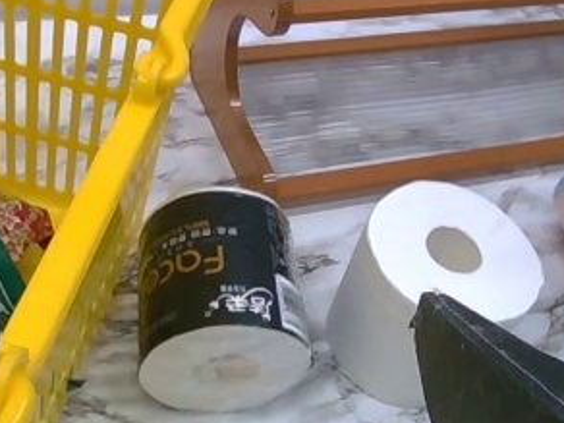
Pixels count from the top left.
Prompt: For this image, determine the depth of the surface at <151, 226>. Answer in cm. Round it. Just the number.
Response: 47

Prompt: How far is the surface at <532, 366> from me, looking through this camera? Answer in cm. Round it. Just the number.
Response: 11

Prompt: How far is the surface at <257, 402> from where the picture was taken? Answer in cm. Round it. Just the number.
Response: 47

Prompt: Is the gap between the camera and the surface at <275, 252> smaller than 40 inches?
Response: Yes.

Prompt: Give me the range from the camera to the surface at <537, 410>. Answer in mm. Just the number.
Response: 93

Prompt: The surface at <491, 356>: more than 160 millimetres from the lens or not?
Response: No.

